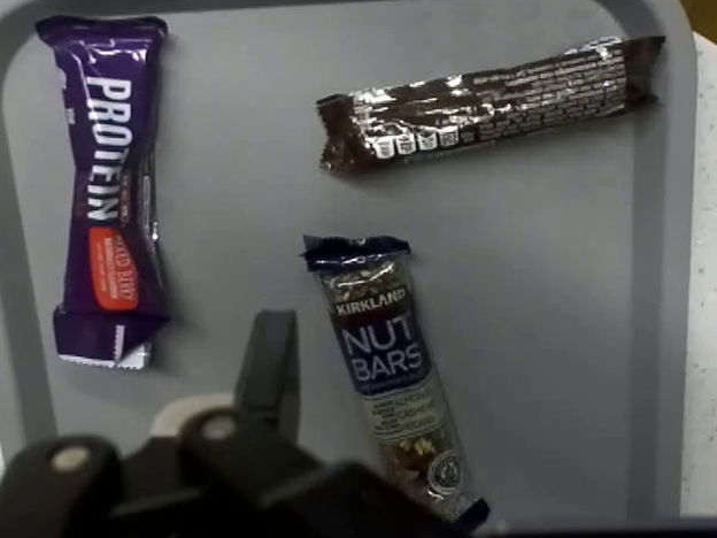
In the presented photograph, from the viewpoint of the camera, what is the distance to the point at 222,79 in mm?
348

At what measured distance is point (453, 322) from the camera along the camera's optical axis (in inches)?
14.92

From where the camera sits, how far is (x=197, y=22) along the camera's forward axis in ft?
1.12

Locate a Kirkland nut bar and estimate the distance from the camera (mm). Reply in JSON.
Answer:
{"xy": [383, 348], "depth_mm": 362}

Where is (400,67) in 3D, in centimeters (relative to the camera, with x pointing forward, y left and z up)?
(34.8, -1.7, 8.4)

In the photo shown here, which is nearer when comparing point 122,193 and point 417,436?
point 122,193

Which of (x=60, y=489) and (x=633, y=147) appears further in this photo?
(x=633, y=147)

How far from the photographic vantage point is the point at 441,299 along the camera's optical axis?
1.234ft

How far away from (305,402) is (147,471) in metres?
0.28

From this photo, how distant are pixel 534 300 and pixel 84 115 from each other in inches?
8.13

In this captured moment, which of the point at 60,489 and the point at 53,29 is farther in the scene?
the point at 53,29

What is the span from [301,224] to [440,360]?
3.51 inches

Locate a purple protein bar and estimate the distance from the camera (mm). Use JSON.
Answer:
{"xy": [107, 187], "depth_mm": 330}

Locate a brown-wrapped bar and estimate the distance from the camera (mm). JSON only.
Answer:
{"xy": [490, 102], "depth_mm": 324}

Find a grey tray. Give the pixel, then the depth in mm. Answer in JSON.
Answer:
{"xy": [232, 141], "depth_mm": 355}

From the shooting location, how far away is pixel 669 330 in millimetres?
365

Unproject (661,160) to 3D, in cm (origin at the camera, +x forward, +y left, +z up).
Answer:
(34.6, -12.6, 4.5)

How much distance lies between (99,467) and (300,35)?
0.876 feet

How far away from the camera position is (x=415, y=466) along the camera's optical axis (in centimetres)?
38.0

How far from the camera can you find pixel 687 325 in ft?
1.26

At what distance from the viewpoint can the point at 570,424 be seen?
39.4cm
